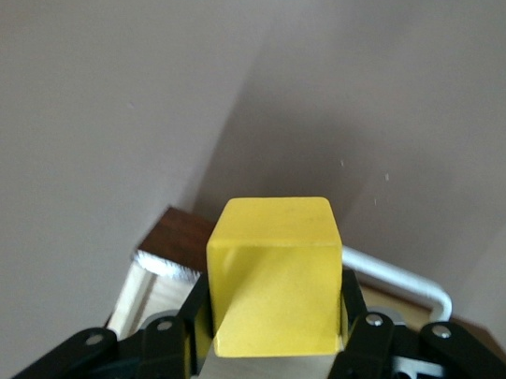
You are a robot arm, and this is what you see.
Q: Please give distance of the handle located at (x=398, y=277) from the yellow block located at (x=273, y=275).
A: Measured in 3D, the distance from the handle located at (x=398, y=277) to the yellow block located at (x=273, y=275) is 17.6cm.
Q: Estimate the yellow block located at (x=273, y=275)'s real width, not how big it looks in the image.
A: The width across the yellow block located at (x=273, y=275) works out to 5.0cm.
Q: Which sits closer to the camera, the yellow block located at (x=273, y=275) or the handle located at (x=398, y=277), in this frame?
A: Between the yellow block located at (x=273, y=275) and the handle located at (x=398, y=277), the one that comes first in depth is the yellow block.
